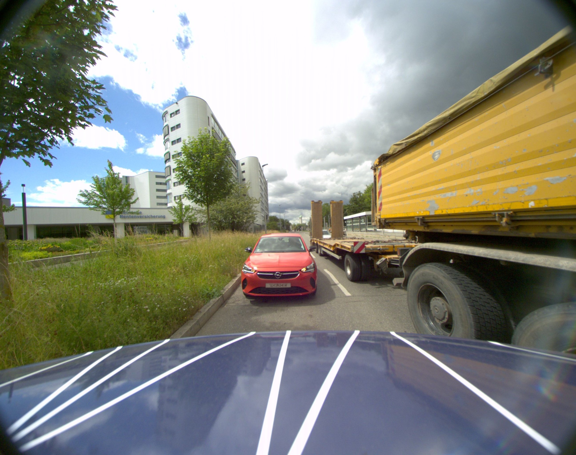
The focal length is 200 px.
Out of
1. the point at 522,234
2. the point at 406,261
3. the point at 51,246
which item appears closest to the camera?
the point at 522,234

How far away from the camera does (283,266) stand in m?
4.41

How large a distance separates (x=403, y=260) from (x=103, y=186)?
2036 cm

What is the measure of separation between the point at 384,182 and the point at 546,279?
2.14 m

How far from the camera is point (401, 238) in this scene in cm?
297

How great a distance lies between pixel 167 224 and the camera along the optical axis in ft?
139

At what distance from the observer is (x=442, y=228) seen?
213 centimetres

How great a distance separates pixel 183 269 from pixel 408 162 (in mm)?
5840

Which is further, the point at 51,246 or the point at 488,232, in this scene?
the point at 51,246

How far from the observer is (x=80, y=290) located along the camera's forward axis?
13.3 feet

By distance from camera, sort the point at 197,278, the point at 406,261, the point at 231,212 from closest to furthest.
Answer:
the point at 406,261 → the point at 197,278 → the point at 231,212

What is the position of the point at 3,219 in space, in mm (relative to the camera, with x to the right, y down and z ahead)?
(-37685, -1326, 26633)

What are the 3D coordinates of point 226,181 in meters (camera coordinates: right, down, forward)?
(-3.49, -2.72, 11.31)

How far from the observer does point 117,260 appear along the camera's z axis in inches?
247

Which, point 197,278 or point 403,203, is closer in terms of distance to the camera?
point 403,203

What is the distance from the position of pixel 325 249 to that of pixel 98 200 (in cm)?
1863

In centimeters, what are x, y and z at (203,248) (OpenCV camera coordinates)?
(-317, 71, 752)

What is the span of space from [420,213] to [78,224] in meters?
47.2

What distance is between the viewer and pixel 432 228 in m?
2.27

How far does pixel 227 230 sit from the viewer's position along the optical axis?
21.9 meters

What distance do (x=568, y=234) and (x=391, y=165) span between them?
6.61ft

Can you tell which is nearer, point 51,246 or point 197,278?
point 197,278

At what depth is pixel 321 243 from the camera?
10198 millimetres
